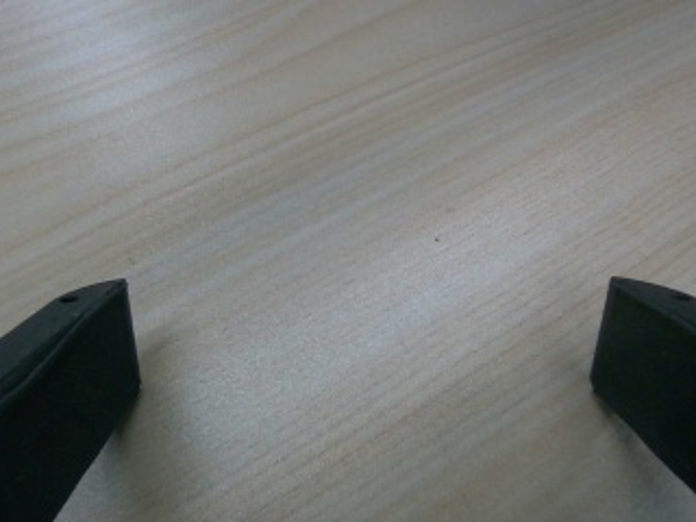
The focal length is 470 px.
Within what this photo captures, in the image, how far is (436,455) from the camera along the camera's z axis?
117 millimetres

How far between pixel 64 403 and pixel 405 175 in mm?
118

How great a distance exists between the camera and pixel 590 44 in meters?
0.19

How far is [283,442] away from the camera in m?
0.12

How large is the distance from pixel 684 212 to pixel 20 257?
0.678 feet

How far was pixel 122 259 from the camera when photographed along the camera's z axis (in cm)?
13.8

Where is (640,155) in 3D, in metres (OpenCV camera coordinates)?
(0.099, -0.036, 0.164)

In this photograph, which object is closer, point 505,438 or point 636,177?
point 505,438

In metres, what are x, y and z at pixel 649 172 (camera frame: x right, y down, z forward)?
(0.100, -0.029, 0.161)

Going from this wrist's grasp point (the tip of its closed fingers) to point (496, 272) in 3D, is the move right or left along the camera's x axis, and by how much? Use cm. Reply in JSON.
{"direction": "right", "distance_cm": 3.9}

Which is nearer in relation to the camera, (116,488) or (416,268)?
(116,488)

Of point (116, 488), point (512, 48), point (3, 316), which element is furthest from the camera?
point (512, 48)

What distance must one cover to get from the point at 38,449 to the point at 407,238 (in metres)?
0.11

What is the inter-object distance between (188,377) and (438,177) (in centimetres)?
9.8

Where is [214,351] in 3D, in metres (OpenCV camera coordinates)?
(-0.036, 0.024, 0.126)

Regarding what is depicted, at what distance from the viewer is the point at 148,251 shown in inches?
5.50

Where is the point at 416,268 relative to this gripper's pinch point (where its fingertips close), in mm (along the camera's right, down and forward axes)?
(16, -5, 27)

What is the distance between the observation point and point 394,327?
0.13 m

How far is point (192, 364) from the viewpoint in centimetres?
12.4

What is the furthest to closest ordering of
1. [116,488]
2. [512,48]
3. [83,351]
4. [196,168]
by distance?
1. [512,48]
2. [196,168]
3. [116,488]
4. [83,351]

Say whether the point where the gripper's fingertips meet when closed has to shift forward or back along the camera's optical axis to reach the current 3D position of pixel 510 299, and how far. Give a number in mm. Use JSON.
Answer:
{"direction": "forward", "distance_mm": 24}

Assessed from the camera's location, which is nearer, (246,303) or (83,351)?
(83,351)

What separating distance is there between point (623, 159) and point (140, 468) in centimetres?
17.4

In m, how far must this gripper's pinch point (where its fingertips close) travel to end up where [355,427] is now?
0.04

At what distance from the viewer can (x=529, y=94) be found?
17.6 centimetres

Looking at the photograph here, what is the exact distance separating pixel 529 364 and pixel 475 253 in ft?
0.12

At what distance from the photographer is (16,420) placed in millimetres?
58
